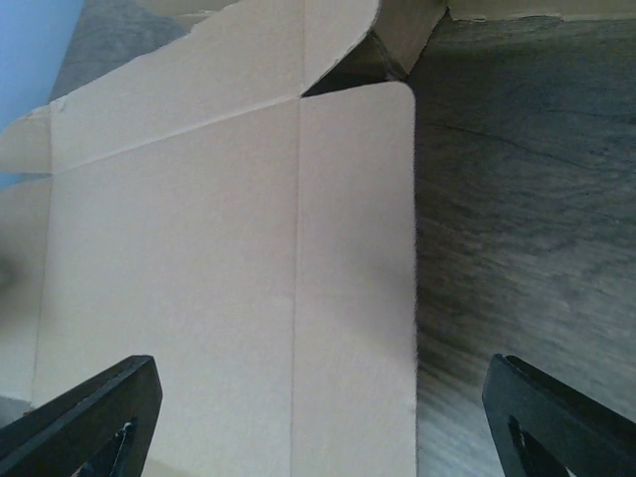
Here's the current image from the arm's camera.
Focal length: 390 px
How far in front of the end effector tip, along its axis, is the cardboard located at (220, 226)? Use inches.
approximately 4.3 inches
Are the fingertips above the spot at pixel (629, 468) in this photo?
yes
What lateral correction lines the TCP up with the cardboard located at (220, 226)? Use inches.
2.0 inches left
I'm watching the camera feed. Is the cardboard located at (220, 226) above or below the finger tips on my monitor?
above
